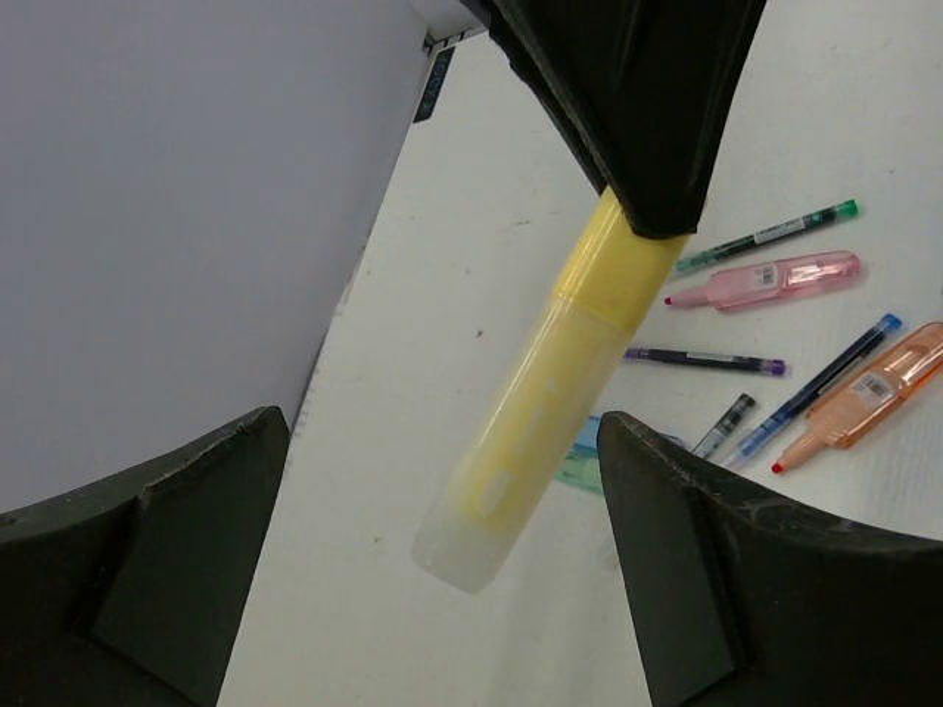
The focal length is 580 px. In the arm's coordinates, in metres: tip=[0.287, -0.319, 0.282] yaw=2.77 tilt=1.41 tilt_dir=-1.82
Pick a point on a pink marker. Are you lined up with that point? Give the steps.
Pink marker: at (803, 276)
Where the gripper would land, going straight down: (734, 557)
Error right in the picture ~ 0.078 m
Error up in the picture ~ 0.156 m
Picture right, in the arm's axes = (cos(yaw), sin(yaw)) = (cos(2.77), sin(2.77)) = (-0.932, 0.363)
Picture up, in the arm's axes = (-sin(yaw), cos(yaw)) = (-0.363, -0.932)
Move = error right * picture right + error up * picture up = 0.078 * (-0.932, 0.363) + 0.156 * (-0.363, -0.932) = (-0.129, -0.117) m
Goal = tip + move = (0.287, -0.319) + (-0.129, -0.117) = (0.158, -0.436) m
Length of the move = sqrt((-0.129)**2 + (-0.117)**2) = 0.174 m
Lined up (within 0.02 m)? 0.174 >= 0.02, so no
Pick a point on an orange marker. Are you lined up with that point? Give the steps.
Orange marker: at (852, 411)
Where the gripper would land, going straight down: (734, 557)
Error right in the picture ~ 0.079 m
Error up in the picture ~ 0.066 m
Picture right, in the arm's axes = (cos(yaw), sin(yaw)) = (cos(2.77), sin(2.77)) = (-0.932, 0.363)
Picture up, in the arm's axes = (-sin(yaw), cos(yaw)) = (-0.363, -0.932)
Move = error right * picture right + error up * picture up = 0.079 * (-0.932, 0.363) + 0.066 * (-0.363, -0.932) = (-0.098, -0.033) m
Goal = tip + move = (0.287, -0.319) + (-0.098, -0.033) = (0.189, -0.352) m
Length of the move = sqrt((-0.098)**2 + (-0.033)**2) = 0.103 m
Lined up (within 0.02 m)? 0.103 >= 0.02, so no
